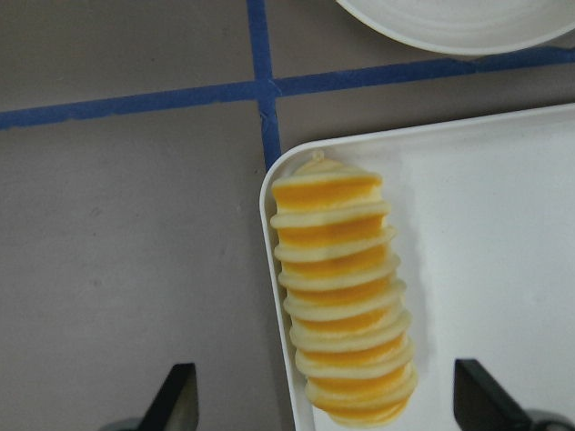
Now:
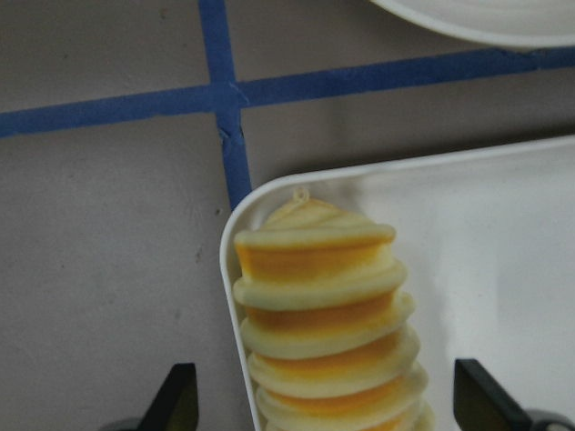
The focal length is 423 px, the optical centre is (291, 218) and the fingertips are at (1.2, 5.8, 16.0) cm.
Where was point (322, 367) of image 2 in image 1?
[334, 268]
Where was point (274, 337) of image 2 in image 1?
[301, 248]
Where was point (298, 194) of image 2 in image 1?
[316, 155]
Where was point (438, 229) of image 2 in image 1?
[412, 182]
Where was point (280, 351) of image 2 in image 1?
[305, 256]
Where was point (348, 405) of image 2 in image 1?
[351, 294]
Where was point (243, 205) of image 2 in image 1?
[276, 164]
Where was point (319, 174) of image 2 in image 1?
[330, 141]
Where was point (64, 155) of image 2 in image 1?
[146, 130]
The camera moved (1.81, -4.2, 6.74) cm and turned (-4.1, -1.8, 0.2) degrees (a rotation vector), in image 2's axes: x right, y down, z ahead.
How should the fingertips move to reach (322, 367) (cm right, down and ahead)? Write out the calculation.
Match in image 1: (334, 268)
Lens distortion: small
With the camera's turn undone = (334, 268) rotated by (4.1, 1.8, -0.2) degrees = (347, 237)
Parallax in y = 237 − 367 = -130 px
Pixels from centre = 237 − 218 = 19 px
Depth = (focal length × move down − pixels from centre × move ahead) / parallax = (423 × (-4.2) − 19 × 6.74) / (-130) = (-1776.6 − 128.06) / (-130) = -1904.66 / (-130) = 14.7 cm
Right of the camera = (x − centre x) × depth / focal length = (322 − 291) × 14.7 / 423 = 1.1 cm
Down from the camera = (y − centre y) × depth / focal length = (367 − 218) × 14.7 / 423 = 5.2 cm
From the fingertips = (right, down, depth) − fingertips = (1.1, 5.2, 14.7) − (1.2, 5.8, 16.0) = (-0.1, -0.6, -1.3) cm
Would closing now pinch that exact spot? yes
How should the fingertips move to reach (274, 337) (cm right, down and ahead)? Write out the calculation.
Match in image 1: (301, 248)
Lens distortion: small
With the camera's turn undone = (301, 248) rotated by (4.1, 1.8, -0.2) degrees = (314, 218)
Parallax in y = 218 − 337 = -119 px
Pixels from centre = 218 − 218 = 0 px
Depth = (focal length × move down − pixels from centre × move ahead) / parallax = (423 × (-4.2) − 0 × 6.74) / (-119) = (-1776.6 − 0) / (-119) = -1776.6 / (-119) = 14.9 cm
Right of the camera = (x − centre x) × depth / focal length = (274 − 291) × 14.9 / 423 = -0.6 cm
Down from the camera = (y − centre y) × depth / focal length = (337 − 218) × 14.9 / 423 = 4.2 cm
From the fingertips = (right, down, depth) − fingertips = (-0.6, 4.2, 14.9) − (1.2, 5.8, 16.0) = (-1.8, -1.6, -1.1) cm
Would closing now pinch that exact spot? maybe
